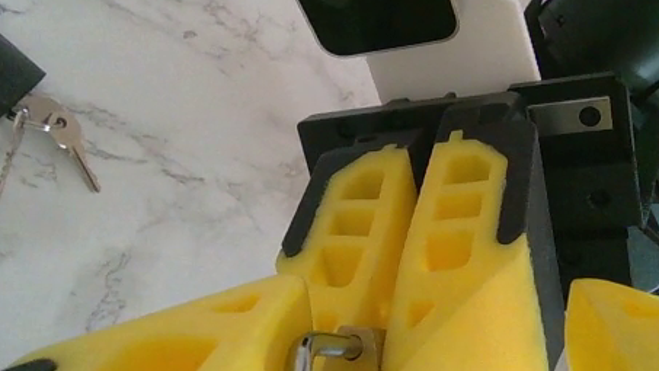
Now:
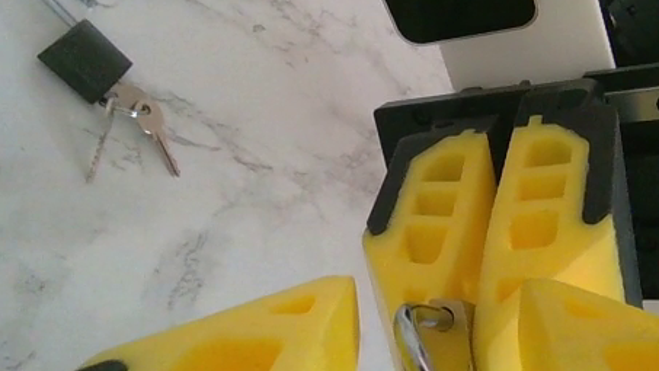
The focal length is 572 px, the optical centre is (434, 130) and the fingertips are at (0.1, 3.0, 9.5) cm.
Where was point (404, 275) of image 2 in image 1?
[317, 299]
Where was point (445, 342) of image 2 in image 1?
out of view
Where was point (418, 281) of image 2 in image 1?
[330, 306]
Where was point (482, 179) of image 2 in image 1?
[400, 197]
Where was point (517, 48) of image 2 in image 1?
[442, 60]
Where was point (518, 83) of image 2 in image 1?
[443, 96]
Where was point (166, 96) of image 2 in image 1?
[85, 108]
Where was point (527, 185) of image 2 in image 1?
[444, 203]
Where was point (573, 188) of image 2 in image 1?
[490, 206]
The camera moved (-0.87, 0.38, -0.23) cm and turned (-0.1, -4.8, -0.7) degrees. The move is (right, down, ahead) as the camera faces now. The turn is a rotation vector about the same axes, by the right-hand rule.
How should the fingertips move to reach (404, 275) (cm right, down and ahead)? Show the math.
Match in image 1: (317, 299)
Lens distortion: small
Corrected for the turn = (317, 299) rotated by (0.1, 4.8, 0.7) degrees = (364, 294)
Shift in x = 364 - 404 = -40 px
Pixels from centre = 364 - 434 = -70 px
Depth = (focal length * move right - pixels from centre * move ahead) / shift = (572 * (-0.87) - (-70) * (-0.23)) / (-40) = (-497.64 - 16.1) / (-40) = -513.74 / (-40) = 12.8 cm
Right of the camera = (x - centre x) * depth / focal length = (404 - 434) * 12.8 / 572 = -0.7 cm
Down from the camera = (y - centre y) * depth / focal length = (275 - 130) * 12.8 / 572 = 3.2 cm
Offset = (right, down, depth) - fingertips = (-0.7, 3.2, 12.8) - (0.1, 3.0, 9.5) = (-0.8, 0.2, 3.3) cm
Between the fingers? no
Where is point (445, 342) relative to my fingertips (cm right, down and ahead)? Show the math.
Match in image 1: out of view, so can't triangulate
Depth ~ 10.2 cm
Right of the camera = (x - centre x) * depth / focal length = (445 - 434) * 10.2 / 572 = 0.2 cm
Down from the camera = (y - centre y) * depth / focal length = (342 - 130) * 10.2 / 572 = 3.8 cm
Offset = (right, down, depth) - fingertips = (0.2, 3.8, 10.2) - (0.1, 3.0, 9.5) = (0.1, 0.8, 0.7) cm
Between the fingers? maybe
